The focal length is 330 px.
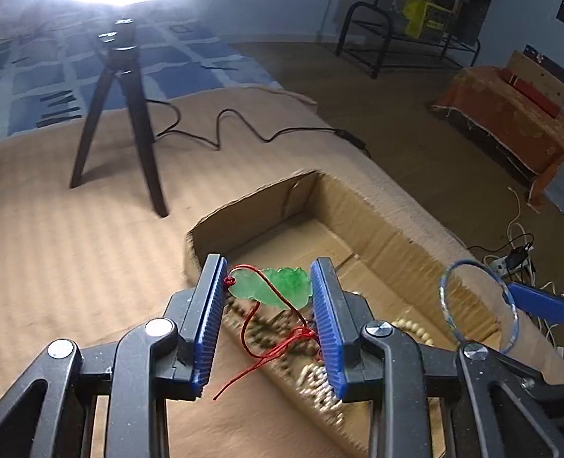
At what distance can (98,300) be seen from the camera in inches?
10.01

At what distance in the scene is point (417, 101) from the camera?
1.560 m

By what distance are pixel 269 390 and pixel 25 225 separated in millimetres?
293

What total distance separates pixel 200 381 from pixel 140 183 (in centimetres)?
33.2

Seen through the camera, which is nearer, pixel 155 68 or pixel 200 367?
pixel 200 367

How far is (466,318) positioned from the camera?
27.6 cm

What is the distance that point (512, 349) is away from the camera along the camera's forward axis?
0.308 meters

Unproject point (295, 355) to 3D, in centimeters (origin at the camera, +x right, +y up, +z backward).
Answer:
(1.2, -10.7, -26.4)

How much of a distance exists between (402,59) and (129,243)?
233.2cm

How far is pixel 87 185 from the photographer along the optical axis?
0.334 metres

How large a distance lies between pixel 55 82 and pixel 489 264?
119.7 cm

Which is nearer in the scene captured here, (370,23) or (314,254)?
(314,254)

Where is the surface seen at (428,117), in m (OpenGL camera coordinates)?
(0.730, 0.524, -1.448)

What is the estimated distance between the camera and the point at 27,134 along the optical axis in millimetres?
352

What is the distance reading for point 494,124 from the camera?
1.270 meters

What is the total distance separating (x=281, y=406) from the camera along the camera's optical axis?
236 mm

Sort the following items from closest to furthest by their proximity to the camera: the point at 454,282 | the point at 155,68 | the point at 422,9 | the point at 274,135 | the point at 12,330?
the point at 12,330 → the point at 454,282 → the point at 274,135 → the point at 155,68 → the point at 422,9

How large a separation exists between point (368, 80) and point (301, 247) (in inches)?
61.61

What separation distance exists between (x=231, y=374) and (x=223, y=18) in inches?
67.42

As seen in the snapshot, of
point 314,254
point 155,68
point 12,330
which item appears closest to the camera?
point 12,330

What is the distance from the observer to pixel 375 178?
464 millimetres

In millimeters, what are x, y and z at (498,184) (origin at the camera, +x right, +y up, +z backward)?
(936, 158, -1196)

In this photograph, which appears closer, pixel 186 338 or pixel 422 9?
pixel 186 338
